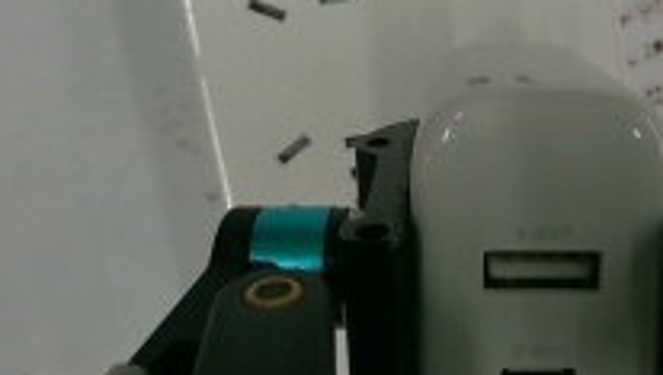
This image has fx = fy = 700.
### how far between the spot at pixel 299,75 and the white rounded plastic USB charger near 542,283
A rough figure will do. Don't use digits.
three inches

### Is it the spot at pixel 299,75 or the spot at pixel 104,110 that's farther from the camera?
the spot at pixel 104,110

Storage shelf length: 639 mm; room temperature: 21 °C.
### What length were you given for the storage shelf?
The storage shelf's length was given as 639 mm.

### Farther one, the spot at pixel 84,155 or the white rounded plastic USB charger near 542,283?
the spot at pixel 84,155

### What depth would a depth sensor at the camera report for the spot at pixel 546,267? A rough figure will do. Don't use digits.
three inches

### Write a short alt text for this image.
Close-up of a white USB device beside black robot parts over a pale surface.

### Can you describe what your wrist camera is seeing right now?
A white, rounded plastic device with USB ports fills the right side, next to black mechanical parts with a shiny teal band, above a pale surface with a few small dark strips on it.

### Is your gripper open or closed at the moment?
Can't tell from this view

